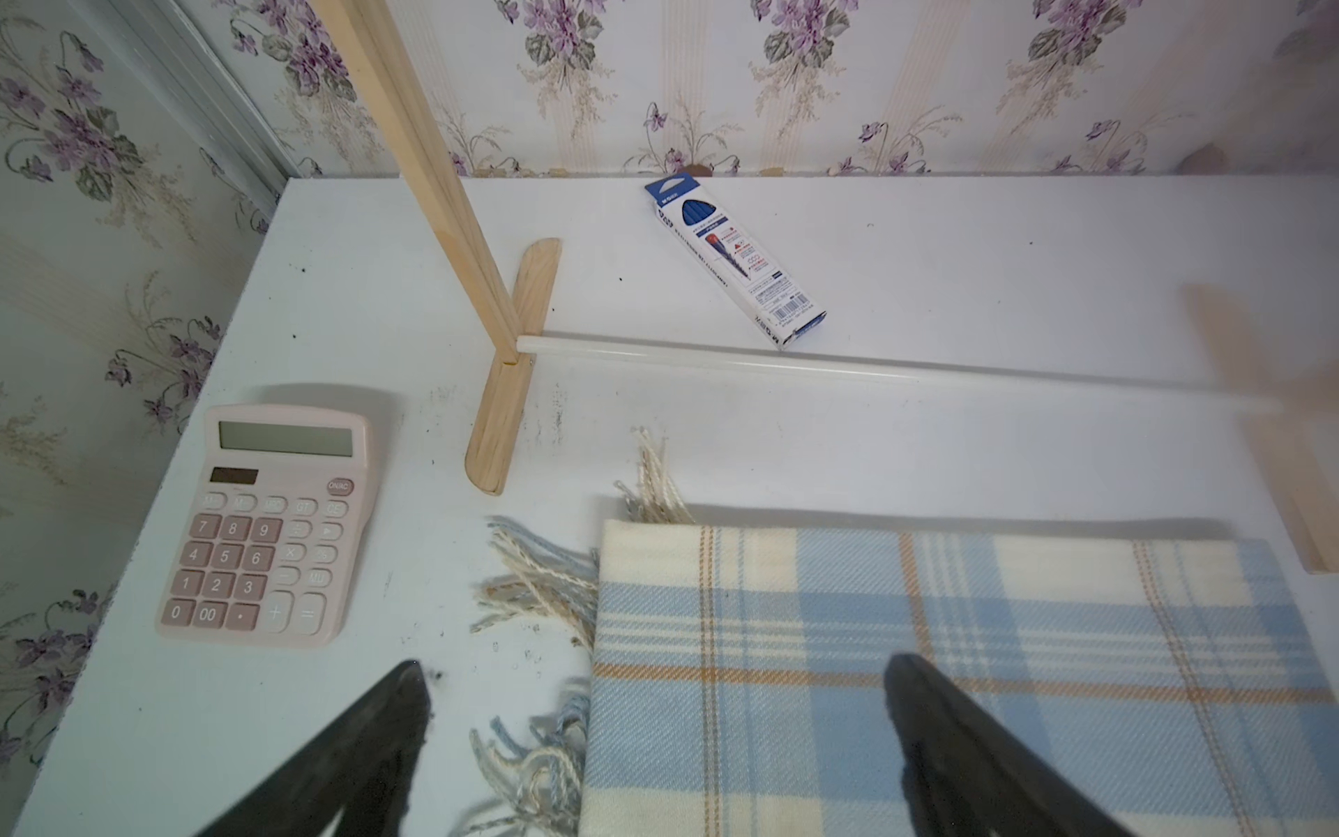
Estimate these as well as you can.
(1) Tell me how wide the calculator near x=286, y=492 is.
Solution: 12.3 cm
